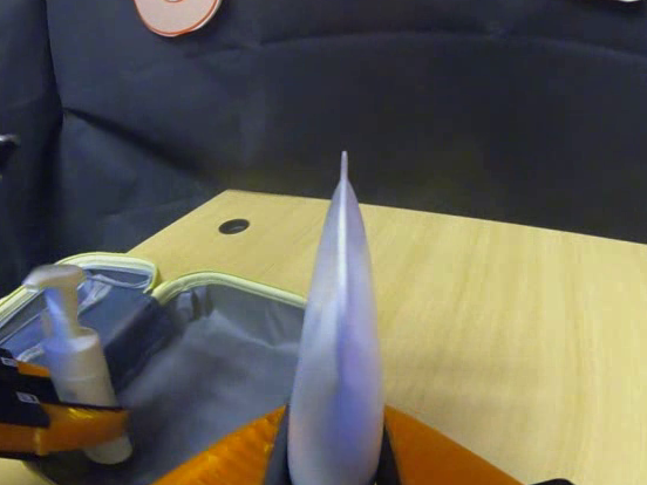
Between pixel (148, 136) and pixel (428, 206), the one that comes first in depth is pixel (428, 206).
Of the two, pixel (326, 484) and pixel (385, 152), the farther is pixel (385, 152).
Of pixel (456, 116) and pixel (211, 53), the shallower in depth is pixel (456, 116).
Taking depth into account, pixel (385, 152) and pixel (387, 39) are 186 mm apart.
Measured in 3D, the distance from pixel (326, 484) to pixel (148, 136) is 765 mm.
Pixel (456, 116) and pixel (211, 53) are 389 mm apart.
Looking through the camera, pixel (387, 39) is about 398 mm away.
